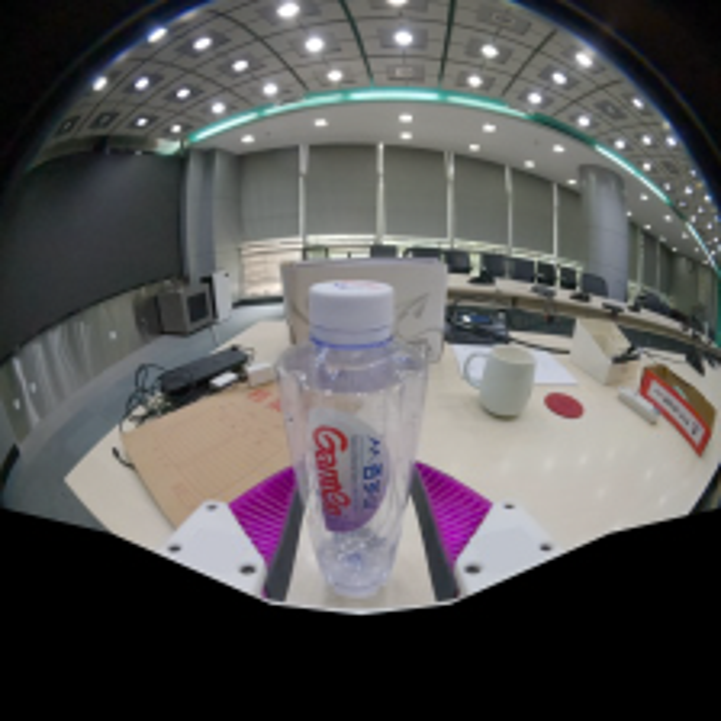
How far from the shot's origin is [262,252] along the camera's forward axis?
15.820ft

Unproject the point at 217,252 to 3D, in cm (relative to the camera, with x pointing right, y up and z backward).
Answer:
(-238.5, 175.0, -394.6)

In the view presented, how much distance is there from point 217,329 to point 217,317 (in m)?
0.39

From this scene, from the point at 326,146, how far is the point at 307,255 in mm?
2241

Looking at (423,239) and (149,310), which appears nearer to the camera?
(149,310)

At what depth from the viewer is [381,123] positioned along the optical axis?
3083mm

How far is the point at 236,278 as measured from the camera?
15.343 feet

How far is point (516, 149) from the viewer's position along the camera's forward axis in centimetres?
313.1

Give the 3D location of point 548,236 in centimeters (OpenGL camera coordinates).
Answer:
(413.7, 271.6, -474.8)

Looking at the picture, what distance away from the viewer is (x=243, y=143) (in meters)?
3.32

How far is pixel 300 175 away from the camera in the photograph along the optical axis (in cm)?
428.8

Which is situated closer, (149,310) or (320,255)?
(149,310)

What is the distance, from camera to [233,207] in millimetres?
4162

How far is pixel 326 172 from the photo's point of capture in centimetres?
431.7

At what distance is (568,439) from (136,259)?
4.27 metres

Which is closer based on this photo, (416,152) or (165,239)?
(165,239)

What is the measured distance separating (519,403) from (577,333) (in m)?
0.40

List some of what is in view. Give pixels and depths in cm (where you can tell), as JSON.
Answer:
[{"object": "white cap", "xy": [349, 310]}, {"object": "brown board", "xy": [214, 436], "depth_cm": 36.4}, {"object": "pale tabletop", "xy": [597, 452]}, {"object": "white mug", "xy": [506, 381], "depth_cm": 38.3}, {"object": "paper bag", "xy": [300, 297], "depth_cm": 47.1}, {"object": "cardboard box", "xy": [600, 349]}]
